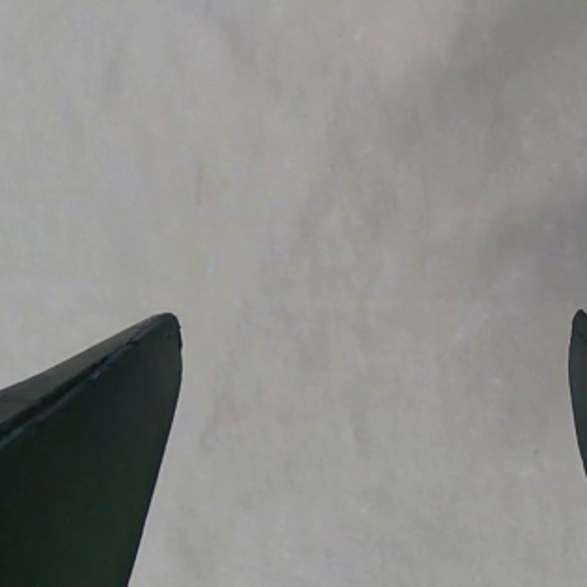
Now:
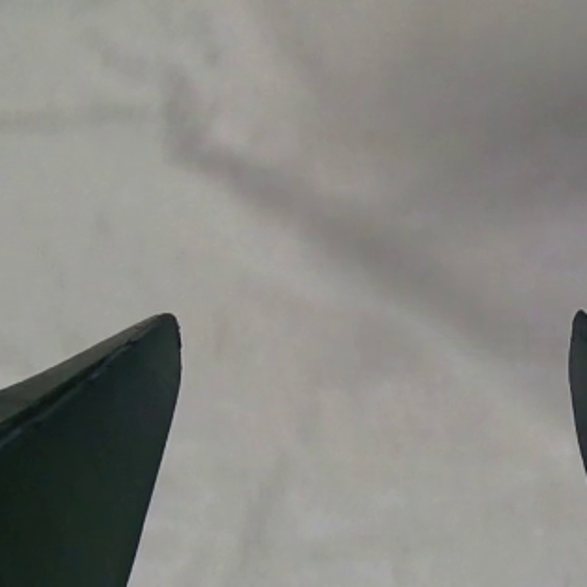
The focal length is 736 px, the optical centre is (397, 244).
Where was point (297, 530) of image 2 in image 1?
[196, 375]
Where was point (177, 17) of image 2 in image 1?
out of view
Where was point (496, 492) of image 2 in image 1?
[352, 298]
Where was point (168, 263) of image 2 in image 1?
[66, 127]
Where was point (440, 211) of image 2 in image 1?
[242, 21]
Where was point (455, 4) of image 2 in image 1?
out of view
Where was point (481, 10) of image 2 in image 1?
out of view
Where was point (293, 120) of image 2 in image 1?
out of view
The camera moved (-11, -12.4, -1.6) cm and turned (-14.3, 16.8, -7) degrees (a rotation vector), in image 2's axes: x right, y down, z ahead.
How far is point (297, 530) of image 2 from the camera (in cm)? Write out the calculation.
Same point in image 1: (196, 375)
Lens distortion: small
Without the rotation = (196, 375) rotated by (14.3, -16.8, 7) degrees = (-67, 151)
Disparity in y = 151 − 530 = -379 px
Pixels from centre = 151 − 244 = -93 px
Depth = (focal length × move down − pixels from centre × move ahead) ÷ disparity = (736 × (-12.4) − (-93) × (-1.6)) ÷ (-379) = (-9126.4 − 148.8) ÷ (-379) = -9275.2 ÷ (-379) = 24.5 cm
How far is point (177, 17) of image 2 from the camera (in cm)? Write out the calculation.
Same point in image 1: out of view, so can't triangulate
Estimated depth ≈ 18.9 cm
